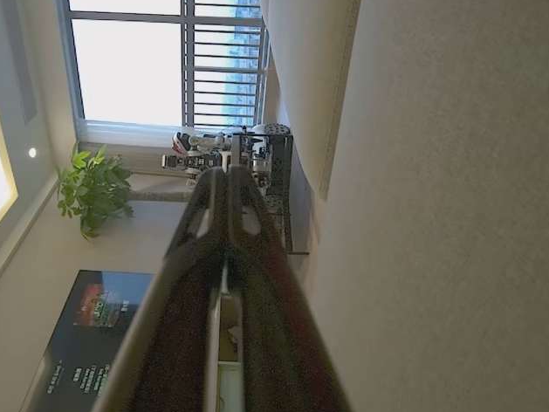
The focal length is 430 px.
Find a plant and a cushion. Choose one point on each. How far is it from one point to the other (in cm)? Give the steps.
Plant: pixel (93, 189), depth: about 376.4 cm
Cushion: pixel (307, 45), depth: about 76.3 cm
Difference across the image: about 138.9 cm
Depth difference = 376.4 - 76.3 = 300.1 cm
Distance = sqrt(difference across the image^2 + depth difference^2) = sqrt(138.9^2 + 300.1^2) = 330.7 cm
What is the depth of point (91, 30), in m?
4.18
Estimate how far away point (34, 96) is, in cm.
417.9
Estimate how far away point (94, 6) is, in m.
4.05
